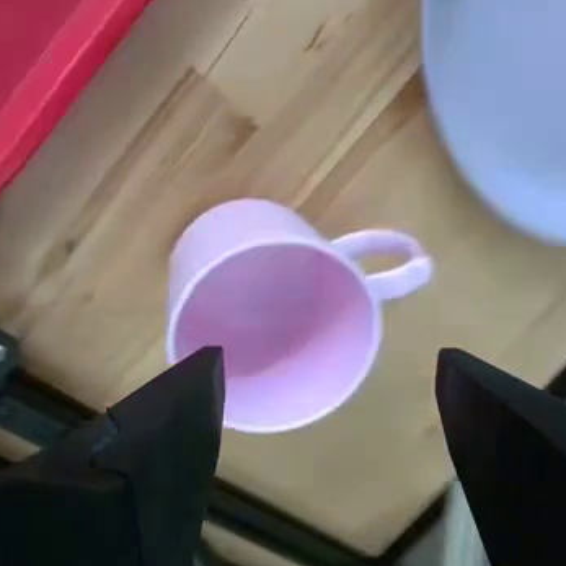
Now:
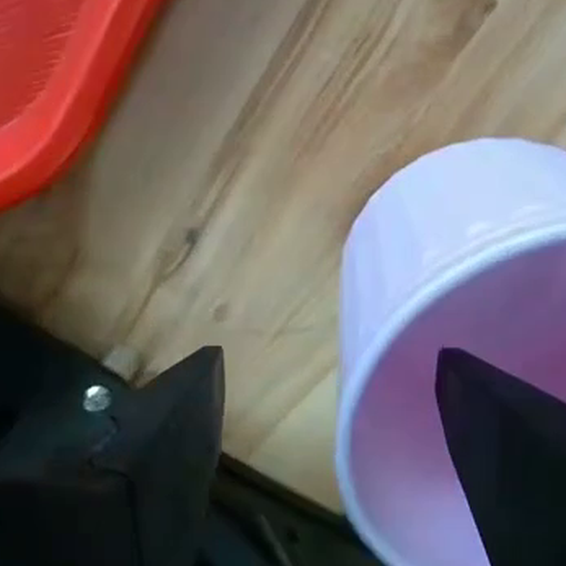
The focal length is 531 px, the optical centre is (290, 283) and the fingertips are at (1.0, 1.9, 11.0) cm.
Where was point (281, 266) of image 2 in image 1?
[130, 267]
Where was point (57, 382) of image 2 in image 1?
out of view
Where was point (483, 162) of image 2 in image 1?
[247, 212]
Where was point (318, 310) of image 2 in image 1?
[153, 296]
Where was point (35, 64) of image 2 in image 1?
out of view
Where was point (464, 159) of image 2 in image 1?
[234, 209]
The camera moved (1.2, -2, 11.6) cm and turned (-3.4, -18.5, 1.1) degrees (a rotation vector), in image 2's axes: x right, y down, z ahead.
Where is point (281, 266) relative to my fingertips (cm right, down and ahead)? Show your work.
In image 1: (130, 267)
Lens distortion: small
With the camera's turn undone = (130, 267) rotated by (3.4, 18.5, -1.1) degrees = (305, 238)
Parallax in y = 238 - 266 = -28 px
Pixels from centre = 238 - 283 = -45 px
Depth = (focal length * move down - pixels from centre * move ahead) / parallax = (531 * (-2) - (-45) * 11.6) / (-28) = (-1062 - (-522)) / (-28) = -540 / (-28) = 19.3 cm
Right of the camera = (x - centre x) * depth / focal length = (281 - 290) * 19.3 / 531 = -0.3 cm
Down from the camera = (y - centre y) * depth / focal length = (266 - 283) * 19.3 / 531 = -0.6 cm
Offset = (right, down, depth) - fingertips = (-0.3, -0.6, 19.3) - (1.0, 1.9, 11.0) = (-1.3, -2.5, 8.3) cm
Between the fingers? no
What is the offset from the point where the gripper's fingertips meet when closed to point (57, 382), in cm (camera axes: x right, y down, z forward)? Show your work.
In image 1: out of view, so can't triangulate
Depth by eye: about 18.5 cm
Right of the camera = (x - centre x) * depth / focal length = (57 - 290) * 18.5 / 531 = -8.1 cm
Down from the camera = (y - centre y) * depth / focal length = (382 - 283) * 18.5 / 531 = 3.4 cm
Offset = (right, down, depth) - fingertips = (-8.1, 3.4, 18.5) - (1.0, 1.9, 11.0) = (-9.1, 1.5, 7.5) cm
Between the fingers? no
